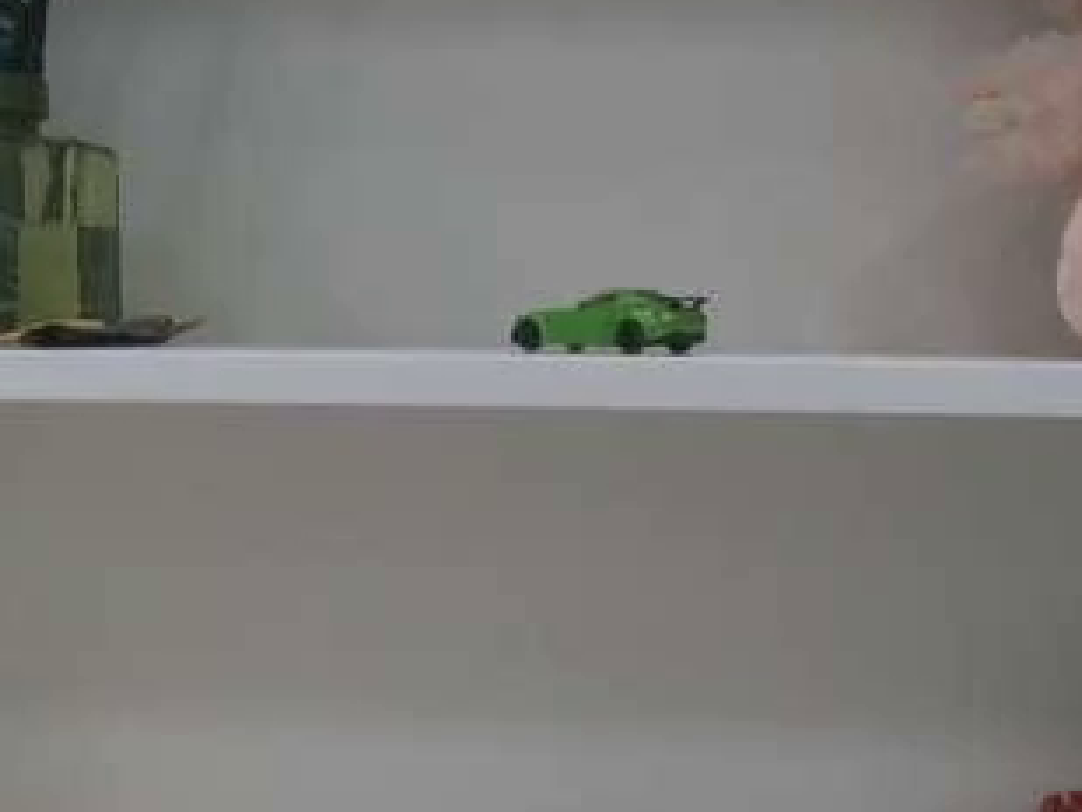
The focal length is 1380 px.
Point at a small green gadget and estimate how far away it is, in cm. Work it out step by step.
Position in the image: (611, 327)
Edges: (512, 322), (709, 322)
Size in pixels = 709 − 512 = 197 px
True size ≈ 8.1 cm
Depth = focal length × true size ÷ size in pixels = 1380 × 8.1 ÷ 197 = 56.7 cm
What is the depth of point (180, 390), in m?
0.50
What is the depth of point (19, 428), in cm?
75.2
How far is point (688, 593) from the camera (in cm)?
73.7
